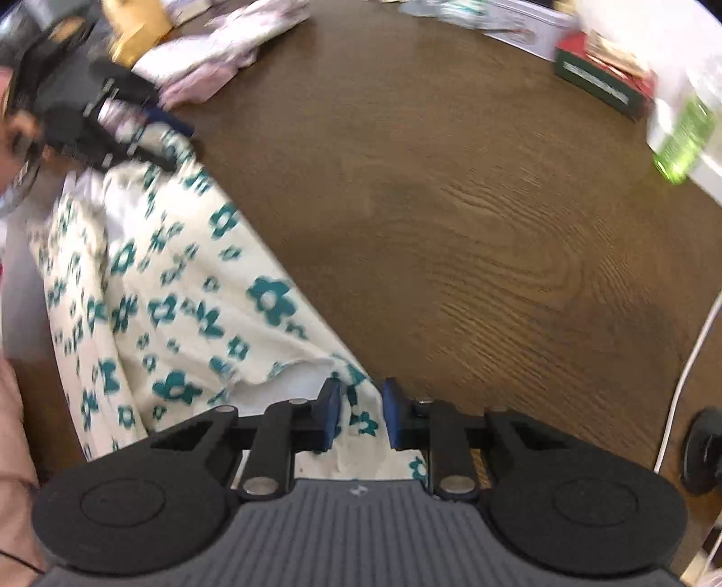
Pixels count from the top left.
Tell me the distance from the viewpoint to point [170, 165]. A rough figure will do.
Measured from the camera, point [170, 165] is 25 centimetres away.
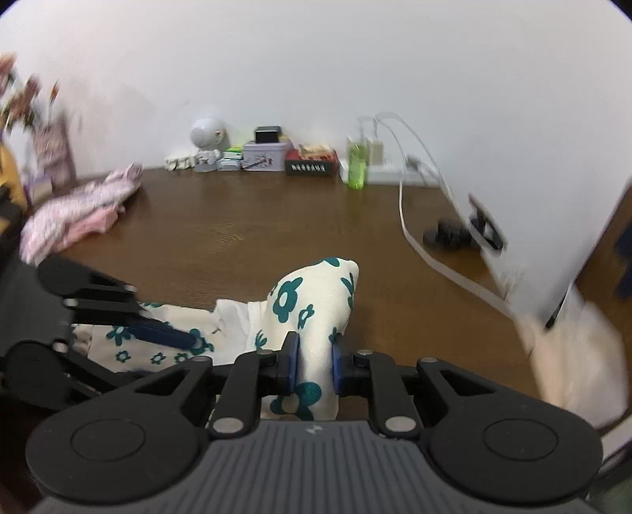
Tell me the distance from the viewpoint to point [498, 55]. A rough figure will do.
Measured from the camera, point [498, 55] is 44 centimetres away.
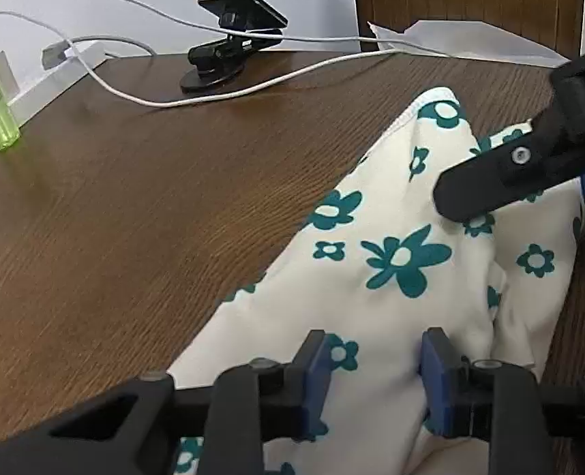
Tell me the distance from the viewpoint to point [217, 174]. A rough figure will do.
Measured from the camera, point [217, 174] is 30 centimetres away.
